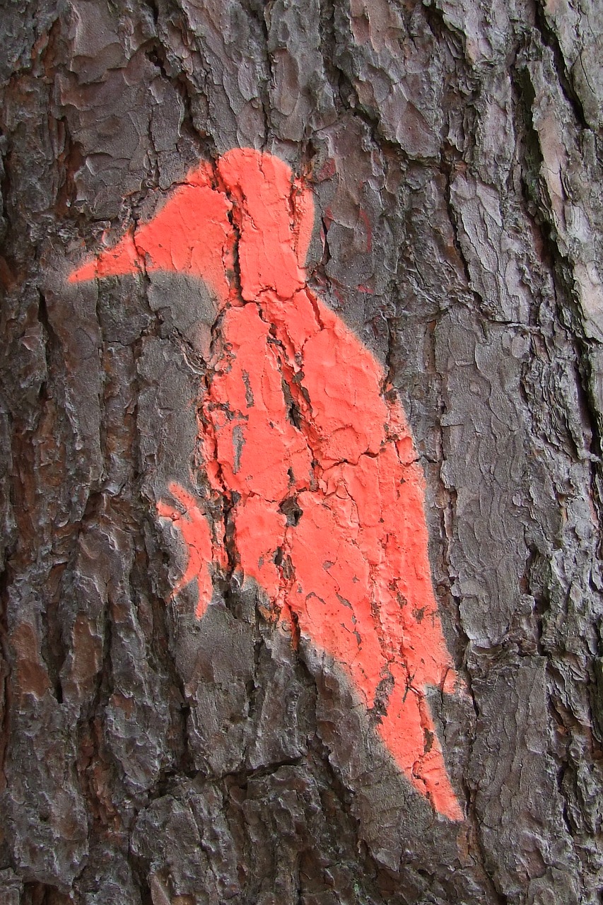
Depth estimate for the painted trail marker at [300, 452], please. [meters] Around 0.346 m.
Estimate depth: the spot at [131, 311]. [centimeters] Around 34.5 cm.
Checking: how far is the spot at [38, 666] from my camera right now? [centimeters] Around 34.7 cm.
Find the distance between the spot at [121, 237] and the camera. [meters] Around 0.345 m.
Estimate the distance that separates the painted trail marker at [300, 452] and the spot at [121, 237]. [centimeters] Around 9.6 cm.
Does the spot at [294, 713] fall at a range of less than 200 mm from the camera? No.
